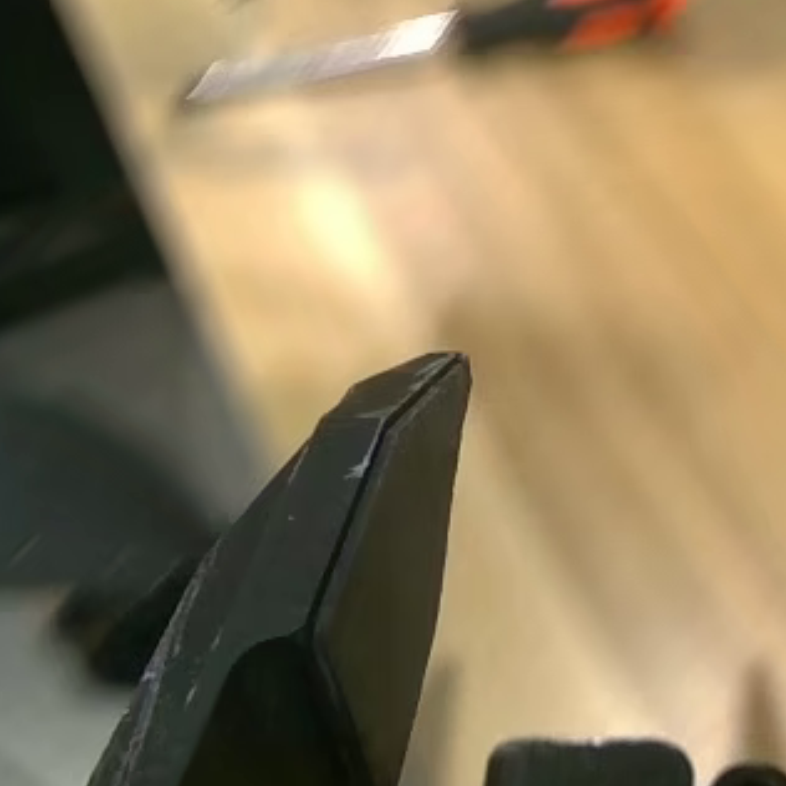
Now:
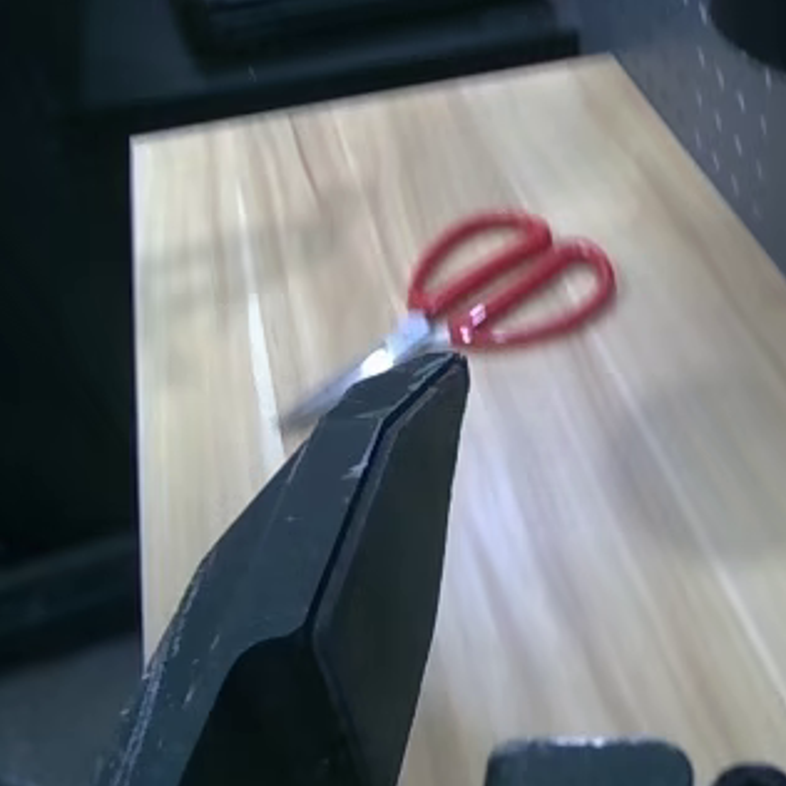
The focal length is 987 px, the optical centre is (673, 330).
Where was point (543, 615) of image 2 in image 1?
[555, 136]
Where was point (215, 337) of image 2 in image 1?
out of view
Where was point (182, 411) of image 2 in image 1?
out of view
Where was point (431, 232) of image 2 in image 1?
out of view
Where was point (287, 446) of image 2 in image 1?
[245, 2]
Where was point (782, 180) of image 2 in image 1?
out of view
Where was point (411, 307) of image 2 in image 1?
out of view
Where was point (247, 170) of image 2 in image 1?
out of view
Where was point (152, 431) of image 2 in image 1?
out of view
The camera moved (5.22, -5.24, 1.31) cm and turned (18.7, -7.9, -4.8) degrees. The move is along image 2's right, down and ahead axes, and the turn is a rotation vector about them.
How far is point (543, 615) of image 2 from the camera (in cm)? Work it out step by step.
Match in image 1: (555, 136)
Lens distortion: small
Corrected for the turn = (555, 136) rotated by (-18.7, 7.9, 4.8) degrees = (696, 458)
Disparity in y = 458 - 615 = -157 px
Pixels from centre = 458 - 330 = 128 px
Depth = (focal length × move down - pixels from centre × move ahead) / disparity = (987 × (-5.24) - 128 × 1.31) / (-157) = (-5171.88 - 167.68) / (-157) = -5339.56 / (-157) = 34.0 cm
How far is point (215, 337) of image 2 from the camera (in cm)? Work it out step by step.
Match in image 1: out of view, so can't triangulate
Depth ≈ 42.9 cm
